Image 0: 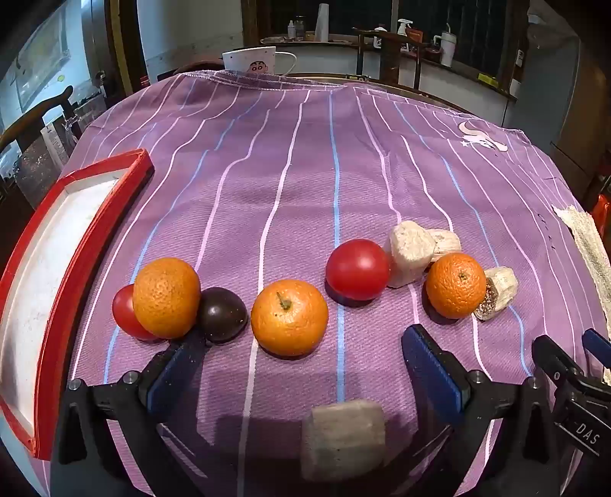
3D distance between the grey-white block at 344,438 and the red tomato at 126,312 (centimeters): 11.0
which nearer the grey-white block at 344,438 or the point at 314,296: grey-white block at 344,438
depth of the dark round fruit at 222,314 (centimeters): 9.8
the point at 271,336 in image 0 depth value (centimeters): 9.1
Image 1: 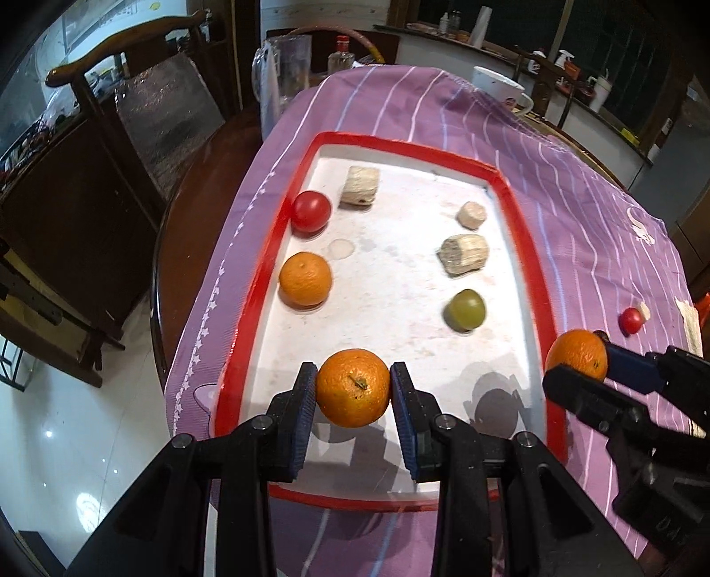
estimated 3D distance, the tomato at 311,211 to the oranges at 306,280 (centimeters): 6.2
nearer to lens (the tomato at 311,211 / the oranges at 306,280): oranges
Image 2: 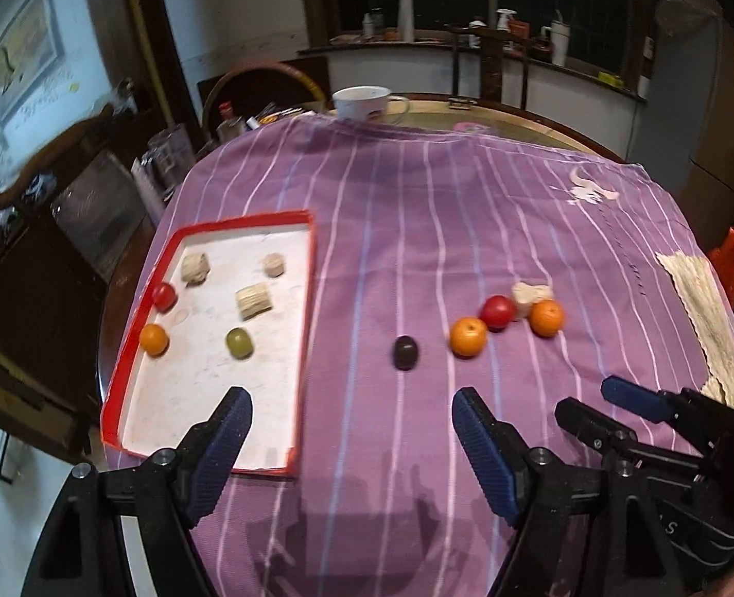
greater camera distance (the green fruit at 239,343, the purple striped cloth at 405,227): purple striped cloth
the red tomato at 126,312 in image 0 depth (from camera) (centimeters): 8.9
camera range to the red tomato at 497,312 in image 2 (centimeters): 27.7
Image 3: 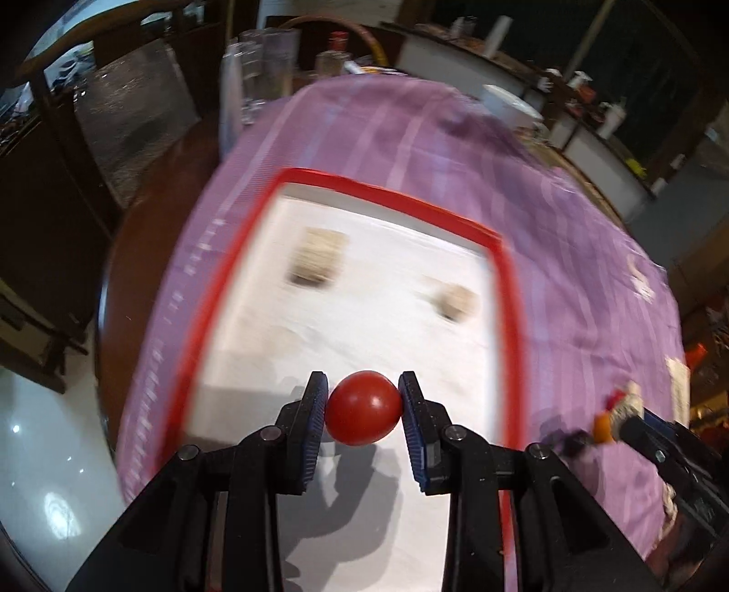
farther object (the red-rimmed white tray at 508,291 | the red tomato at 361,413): red-rimmed white tray
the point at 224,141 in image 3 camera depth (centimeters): 22.5
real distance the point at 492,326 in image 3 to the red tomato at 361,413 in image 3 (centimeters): 15.3
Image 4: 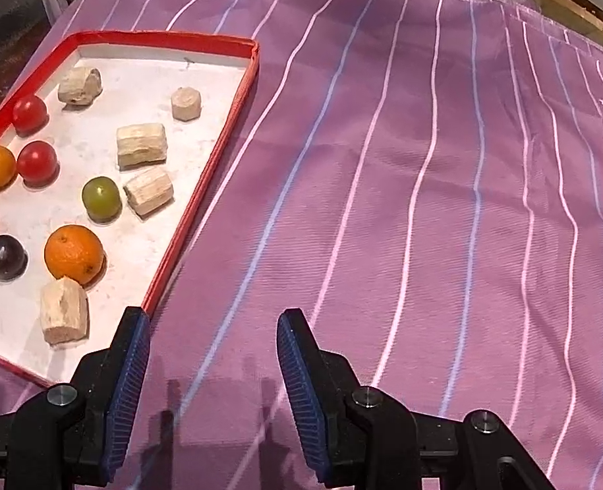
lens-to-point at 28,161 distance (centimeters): 23.5
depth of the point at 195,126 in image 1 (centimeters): 43.1
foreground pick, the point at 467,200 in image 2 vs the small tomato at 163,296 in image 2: small tomato at 163,296 in image 2
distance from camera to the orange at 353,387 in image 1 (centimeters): 10.3
